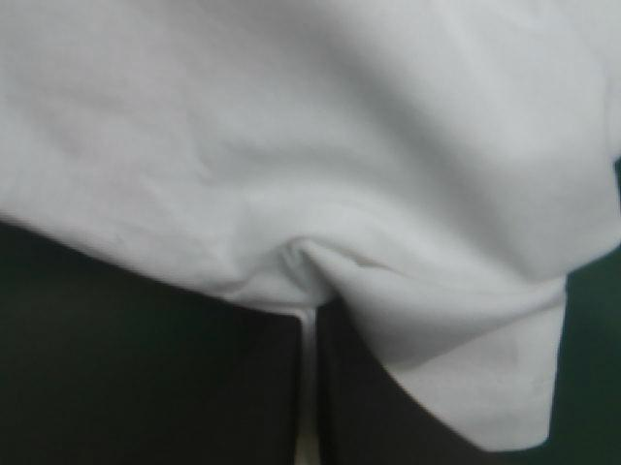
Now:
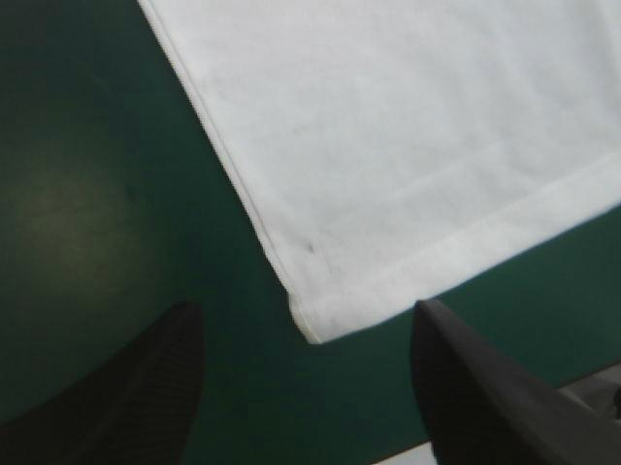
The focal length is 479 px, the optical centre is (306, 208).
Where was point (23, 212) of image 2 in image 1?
out of view
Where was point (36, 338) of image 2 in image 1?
out of view
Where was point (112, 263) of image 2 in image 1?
out of view
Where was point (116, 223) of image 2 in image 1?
out of view
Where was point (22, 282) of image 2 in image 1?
out of view
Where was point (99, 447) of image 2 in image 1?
on the gripper
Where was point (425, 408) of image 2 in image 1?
on the gripper
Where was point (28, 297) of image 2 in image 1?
out of view
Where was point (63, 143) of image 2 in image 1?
out of view
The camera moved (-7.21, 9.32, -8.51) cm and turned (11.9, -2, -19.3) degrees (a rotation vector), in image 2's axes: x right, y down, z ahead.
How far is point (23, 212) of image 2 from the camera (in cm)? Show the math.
Match in image 1: out of view, so can't triangulate
Depth: about 17.9 cm
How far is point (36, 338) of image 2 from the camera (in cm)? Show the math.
Match in image 1: out of view, so can't triangulate
Depth: about 18.6 cm
